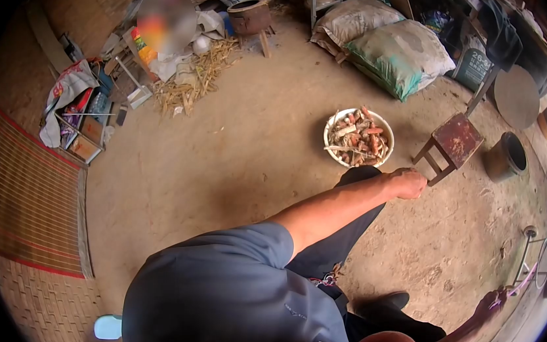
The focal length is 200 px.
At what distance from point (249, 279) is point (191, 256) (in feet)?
0.23

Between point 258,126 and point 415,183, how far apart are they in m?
0.97

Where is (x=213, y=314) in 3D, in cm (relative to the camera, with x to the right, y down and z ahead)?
(-5.7, 13.4, 14.7)

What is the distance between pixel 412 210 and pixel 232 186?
0.95 m

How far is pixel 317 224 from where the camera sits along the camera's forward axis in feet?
1.20

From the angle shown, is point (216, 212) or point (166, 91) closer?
point (216, 212)

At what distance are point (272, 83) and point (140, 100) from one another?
1343 mm

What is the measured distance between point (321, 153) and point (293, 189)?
0.24 meters

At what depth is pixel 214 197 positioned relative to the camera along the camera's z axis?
1.07m

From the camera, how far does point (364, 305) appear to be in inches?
27.09

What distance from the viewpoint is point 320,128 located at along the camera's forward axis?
1113mm

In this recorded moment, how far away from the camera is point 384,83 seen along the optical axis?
101.9cm

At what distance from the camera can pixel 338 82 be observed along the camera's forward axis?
1212 millimetres

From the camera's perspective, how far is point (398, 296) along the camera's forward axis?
2.144 feet

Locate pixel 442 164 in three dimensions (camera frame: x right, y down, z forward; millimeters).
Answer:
(950, -27, 842)

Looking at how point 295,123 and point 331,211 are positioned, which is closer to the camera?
point 331,211

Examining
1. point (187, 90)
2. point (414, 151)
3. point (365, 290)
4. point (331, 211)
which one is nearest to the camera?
point (331, 211)

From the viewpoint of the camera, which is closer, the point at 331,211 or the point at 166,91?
the point at 331,211

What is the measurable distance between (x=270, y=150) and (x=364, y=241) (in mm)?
682

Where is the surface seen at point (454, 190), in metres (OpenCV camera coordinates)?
(0.988, 0.116, 0.764)

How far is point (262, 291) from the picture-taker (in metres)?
0.21

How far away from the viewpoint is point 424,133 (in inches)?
36.58

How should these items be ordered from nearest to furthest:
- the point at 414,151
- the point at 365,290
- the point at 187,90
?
the point at 365,290 → the point at 414,151 → the point at 187,90
